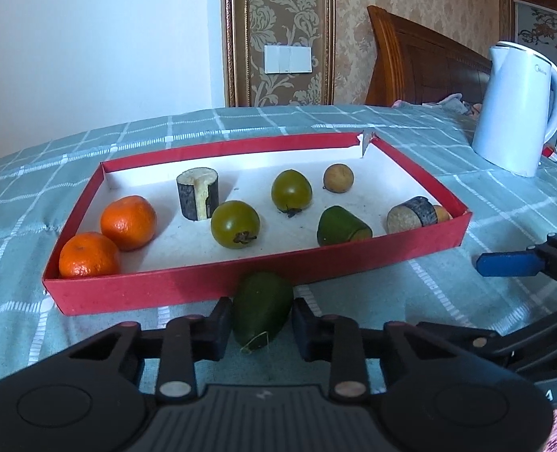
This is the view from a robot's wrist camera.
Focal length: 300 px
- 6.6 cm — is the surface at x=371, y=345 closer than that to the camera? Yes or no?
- no
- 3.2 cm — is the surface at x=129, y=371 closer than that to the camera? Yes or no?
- no
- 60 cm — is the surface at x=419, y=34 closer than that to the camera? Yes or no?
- no
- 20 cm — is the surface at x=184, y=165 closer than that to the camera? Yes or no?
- no
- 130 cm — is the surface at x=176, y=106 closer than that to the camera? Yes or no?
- yes
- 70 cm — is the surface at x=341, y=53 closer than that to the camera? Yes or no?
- no
